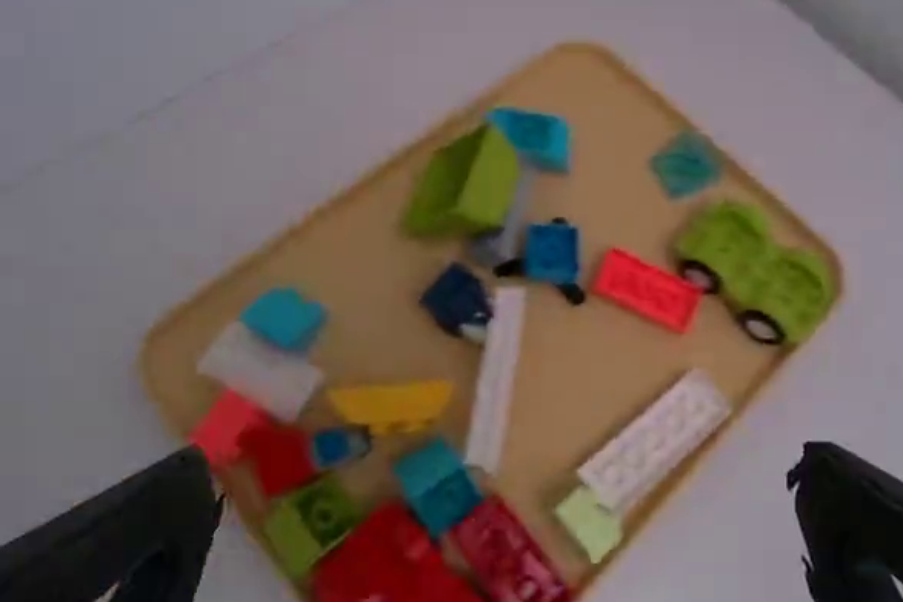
Scanning upward from the bottom edge of the image, which of the pale green block located at 588,522 or the turquoise block located at 531,136 do you hit last? the turquoise block
The white studded plate located at 659,442 would fall on which page of a book spread, right or left, if the image is printed mirrored? left
If the red bricks located at 393,570 is handed over to where the turquoise block located at 531,136 sits, which way does it travel in the image, right or left? right
